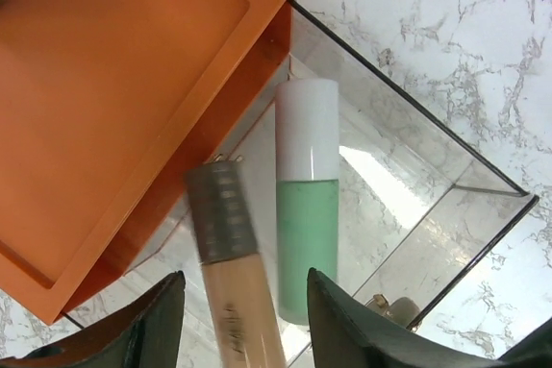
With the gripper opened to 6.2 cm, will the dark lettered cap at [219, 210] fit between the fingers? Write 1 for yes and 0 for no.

1

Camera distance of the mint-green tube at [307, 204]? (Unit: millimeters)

176 mm

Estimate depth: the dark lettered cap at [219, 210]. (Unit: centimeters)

18.0 cm

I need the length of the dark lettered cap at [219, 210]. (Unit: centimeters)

4.7 cm

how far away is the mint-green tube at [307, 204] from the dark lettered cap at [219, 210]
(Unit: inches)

1.6 in

